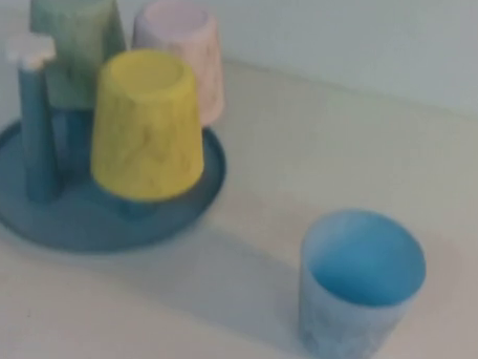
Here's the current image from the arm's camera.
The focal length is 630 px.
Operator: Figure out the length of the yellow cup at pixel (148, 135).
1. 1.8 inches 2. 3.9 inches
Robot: 2
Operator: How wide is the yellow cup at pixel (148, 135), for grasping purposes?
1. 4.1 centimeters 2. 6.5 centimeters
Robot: 2
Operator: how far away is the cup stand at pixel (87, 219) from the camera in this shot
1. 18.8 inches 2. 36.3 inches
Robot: 1
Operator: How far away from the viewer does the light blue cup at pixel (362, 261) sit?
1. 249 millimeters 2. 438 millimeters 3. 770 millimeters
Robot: 2
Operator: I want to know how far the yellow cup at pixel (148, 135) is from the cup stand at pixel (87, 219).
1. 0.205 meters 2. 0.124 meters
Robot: 2
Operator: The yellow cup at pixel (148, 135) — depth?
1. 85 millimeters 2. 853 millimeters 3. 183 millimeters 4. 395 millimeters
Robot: 4
